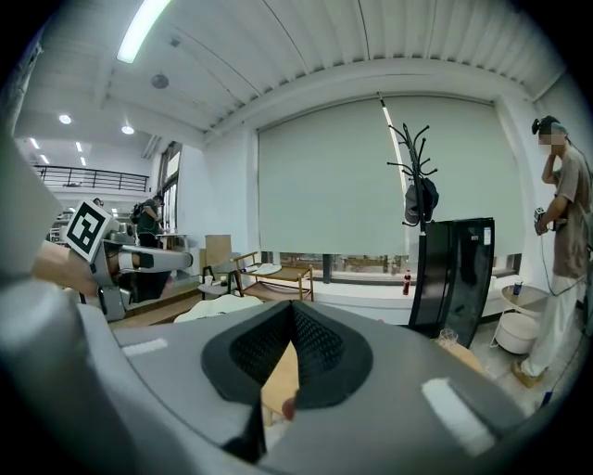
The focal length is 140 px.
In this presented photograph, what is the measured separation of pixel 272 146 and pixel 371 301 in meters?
2.047

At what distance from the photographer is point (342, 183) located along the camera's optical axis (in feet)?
4.342

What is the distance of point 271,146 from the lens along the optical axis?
1.665 meters

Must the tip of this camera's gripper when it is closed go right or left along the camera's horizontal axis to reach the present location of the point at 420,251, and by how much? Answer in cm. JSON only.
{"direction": "right", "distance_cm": 78.4}

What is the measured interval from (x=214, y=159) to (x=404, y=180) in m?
2.538

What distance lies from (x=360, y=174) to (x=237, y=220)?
4.947 ft

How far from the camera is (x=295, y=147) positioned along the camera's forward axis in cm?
152.1

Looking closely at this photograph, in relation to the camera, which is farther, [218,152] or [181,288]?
[218,152]

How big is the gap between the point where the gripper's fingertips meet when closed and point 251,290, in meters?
1.323

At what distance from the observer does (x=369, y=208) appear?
1230 mm

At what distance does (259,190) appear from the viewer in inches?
69.47

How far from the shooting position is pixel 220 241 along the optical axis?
6.103 ft

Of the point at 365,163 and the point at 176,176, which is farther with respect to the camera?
the point at 176,176

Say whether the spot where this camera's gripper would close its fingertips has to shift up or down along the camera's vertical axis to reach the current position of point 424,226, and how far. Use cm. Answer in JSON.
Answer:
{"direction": "up", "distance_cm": 8.0}

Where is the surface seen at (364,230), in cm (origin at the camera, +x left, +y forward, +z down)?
(-67.6, 125.8, -0.7)

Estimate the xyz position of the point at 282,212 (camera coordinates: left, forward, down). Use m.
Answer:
(0.139, 1.633, -0.216)

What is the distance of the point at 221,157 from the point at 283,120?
1.038 metres

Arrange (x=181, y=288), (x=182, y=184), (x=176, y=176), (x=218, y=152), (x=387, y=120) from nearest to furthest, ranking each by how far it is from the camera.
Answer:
(x=387, y=120), (x=181, y=288), (x=218, y=152), (x=182, y=184), (x=176, y=176)

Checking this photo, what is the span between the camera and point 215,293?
1170 mm

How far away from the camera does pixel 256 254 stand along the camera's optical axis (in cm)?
176.8

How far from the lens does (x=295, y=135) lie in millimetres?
1512

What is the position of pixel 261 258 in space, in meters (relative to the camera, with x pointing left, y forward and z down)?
(0.441, 1.875, 0.371)

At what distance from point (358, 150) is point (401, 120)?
0.610m

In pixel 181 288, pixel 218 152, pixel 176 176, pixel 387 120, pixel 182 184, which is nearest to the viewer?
pixel 387 120

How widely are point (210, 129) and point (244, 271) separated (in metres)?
2.274

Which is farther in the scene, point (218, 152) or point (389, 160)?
point (218, 152)

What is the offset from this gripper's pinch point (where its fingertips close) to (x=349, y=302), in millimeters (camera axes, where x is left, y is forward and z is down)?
(-516, 1041, 600)
